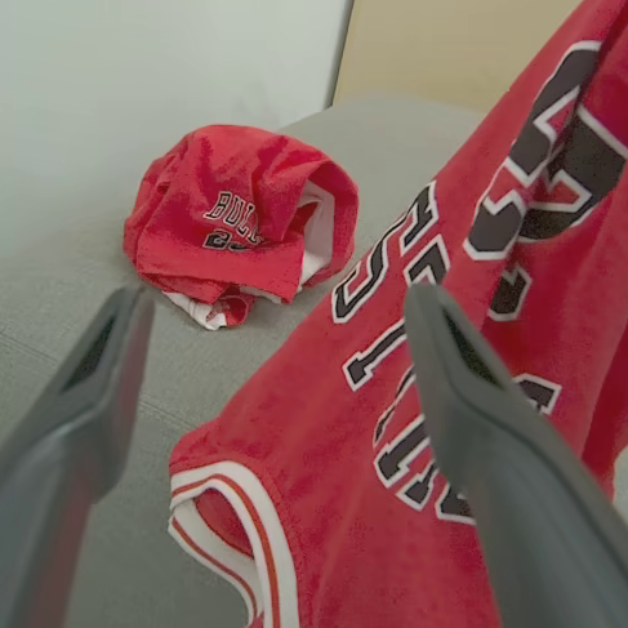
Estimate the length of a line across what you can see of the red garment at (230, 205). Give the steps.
True size ≈ 14.0 cm
Edge pixels: (184, 138), (293, 296)
Size in pixels = √((293 − 184)² + (296 − 138)²) = 192 px
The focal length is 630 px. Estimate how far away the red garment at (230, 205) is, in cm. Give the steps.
Depth = focal length × true size ÷ size in pixels = 630 × 14.0 ÷ 192 = 45.9 cm
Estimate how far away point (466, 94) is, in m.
1.471
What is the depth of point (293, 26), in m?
1.329
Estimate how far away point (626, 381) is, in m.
0.222
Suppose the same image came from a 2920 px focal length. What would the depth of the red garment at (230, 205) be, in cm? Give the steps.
Depth = focal length × true size ÷ size in pixels = 2920 × 14.0 ÷ 192 = 212.9 cm
